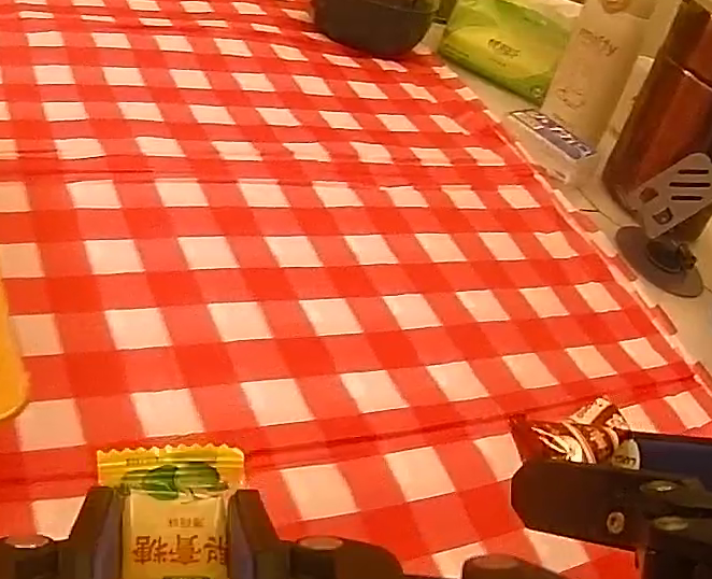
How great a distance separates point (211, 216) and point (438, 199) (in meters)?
0.185

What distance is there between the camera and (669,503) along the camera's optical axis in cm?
16.0

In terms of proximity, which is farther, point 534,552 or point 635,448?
point 534,552

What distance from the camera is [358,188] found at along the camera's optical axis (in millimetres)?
565

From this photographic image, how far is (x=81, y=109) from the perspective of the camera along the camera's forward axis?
21.11 inches

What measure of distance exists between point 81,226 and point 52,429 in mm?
150

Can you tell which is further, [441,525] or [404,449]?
[404,449]

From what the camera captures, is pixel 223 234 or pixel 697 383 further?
pixel 697 383

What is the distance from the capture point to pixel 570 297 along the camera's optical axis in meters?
0.552

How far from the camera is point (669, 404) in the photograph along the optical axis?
496 mm

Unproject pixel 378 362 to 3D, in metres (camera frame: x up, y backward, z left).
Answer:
(-0.039, -0.434, -0.012)

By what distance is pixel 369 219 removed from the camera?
540 mm

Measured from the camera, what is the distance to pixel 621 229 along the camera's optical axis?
0.668 metres

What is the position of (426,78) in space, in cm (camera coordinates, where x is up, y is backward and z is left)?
(20.7, -77.6, -7.5)

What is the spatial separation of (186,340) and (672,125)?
482mm

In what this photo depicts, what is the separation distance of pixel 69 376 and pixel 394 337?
18.4 cm

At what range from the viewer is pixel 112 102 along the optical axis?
1.823 ft
